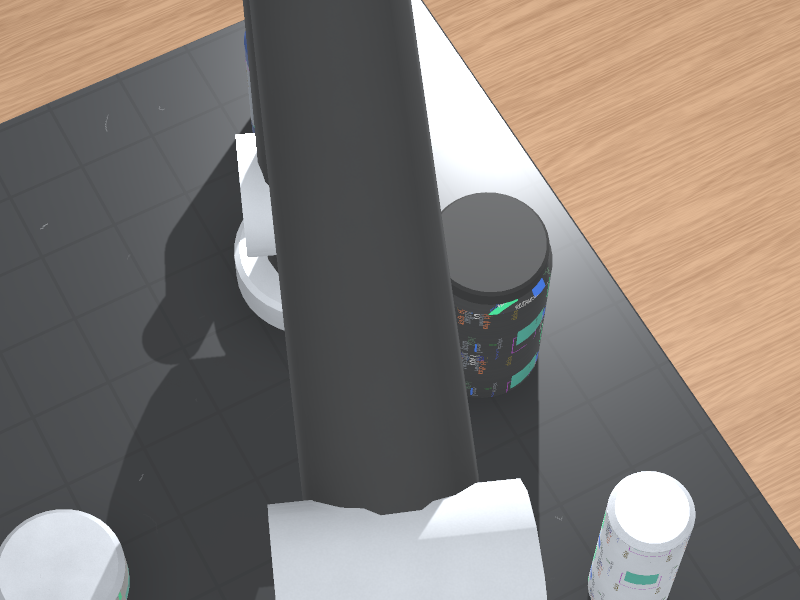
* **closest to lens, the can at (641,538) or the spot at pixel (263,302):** can at (641,538)
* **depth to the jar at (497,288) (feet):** 4.1
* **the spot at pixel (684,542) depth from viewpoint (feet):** 3.9
